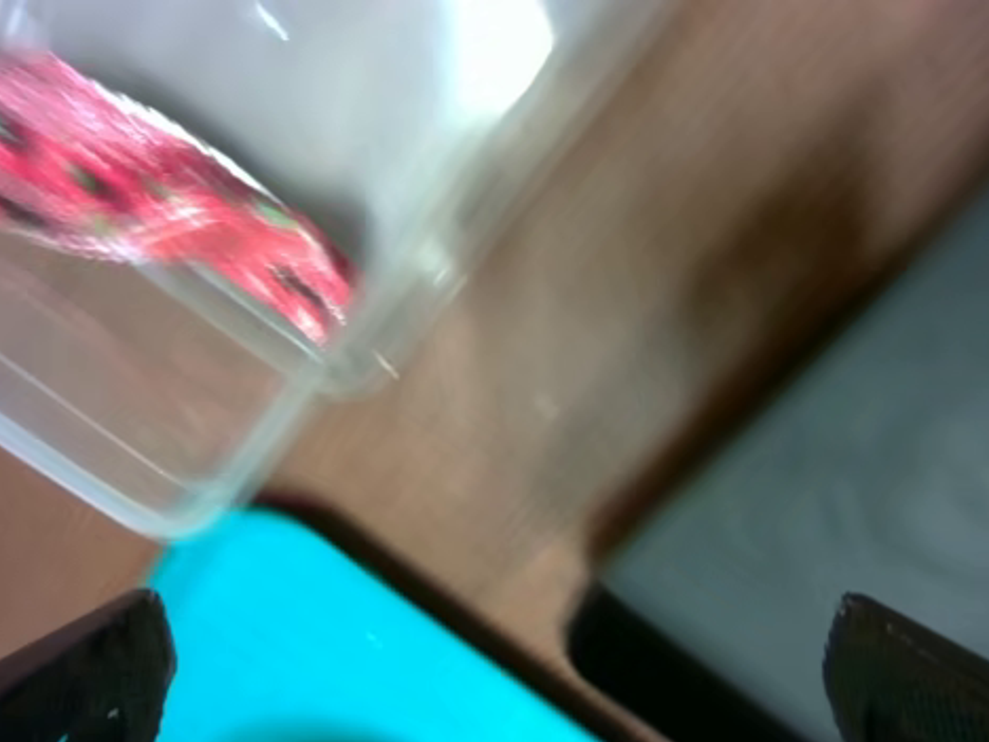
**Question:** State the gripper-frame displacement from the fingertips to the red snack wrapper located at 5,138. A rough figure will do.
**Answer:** Left: 143 millimetres, up: 52 millimetres and forward: 136 millimetres

